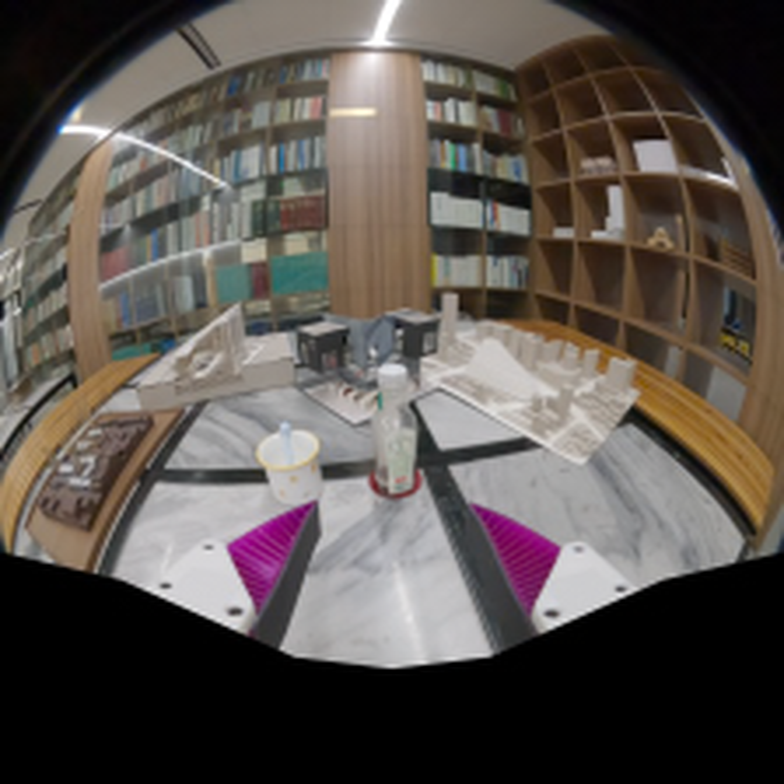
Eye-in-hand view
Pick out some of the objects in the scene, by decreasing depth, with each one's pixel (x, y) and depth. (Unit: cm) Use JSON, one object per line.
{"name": "wooden bookshelf", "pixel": [488, 264], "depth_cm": 227.9}
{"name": "book", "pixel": [309, 271], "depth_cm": 206.5}
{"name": "book", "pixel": [260, 274], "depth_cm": 200.7}
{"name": "book", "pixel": [232, 285], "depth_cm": 199.2}
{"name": "book", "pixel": [183, 295], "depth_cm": 192.0}
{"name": "white architectural model", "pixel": [222, 358], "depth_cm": 80.4}
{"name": "black box", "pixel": [418, 330], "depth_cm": 71.2}
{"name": "black box", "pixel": [323, 348], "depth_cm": 70.8}
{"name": "white architectural model", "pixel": [558, 397], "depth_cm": 63.5}
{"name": "white paper cup", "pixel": [295, 484], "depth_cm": 42.7}
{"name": "clear plastic bottle", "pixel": [393, 421], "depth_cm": 41.8}

